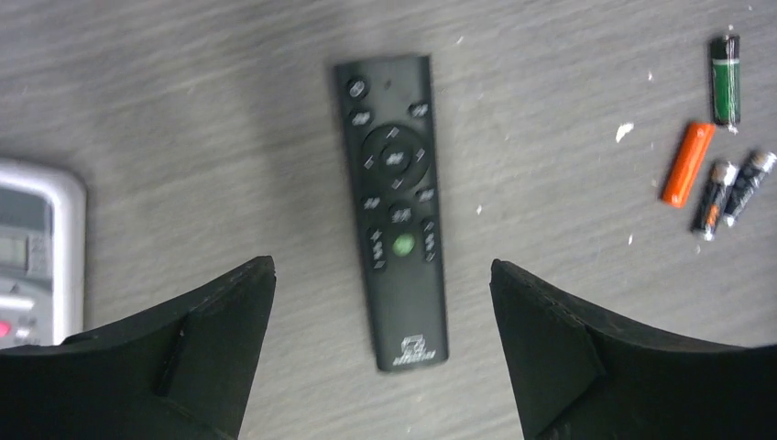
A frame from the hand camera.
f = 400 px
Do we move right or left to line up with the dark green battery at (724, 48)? right
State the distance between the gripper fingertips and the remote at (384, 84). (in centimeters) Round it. 7 centimeters
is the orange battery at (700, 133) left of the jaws no
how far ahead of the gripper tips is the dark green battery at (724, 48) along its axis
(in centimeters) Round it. 10 centimeters
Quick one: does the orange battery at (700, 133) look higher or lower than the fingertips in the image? higher
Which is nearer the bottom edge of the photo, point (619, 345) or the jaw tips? point (619, 345)
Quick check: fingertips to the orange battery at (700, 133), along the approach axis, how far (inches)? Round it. 3 inches
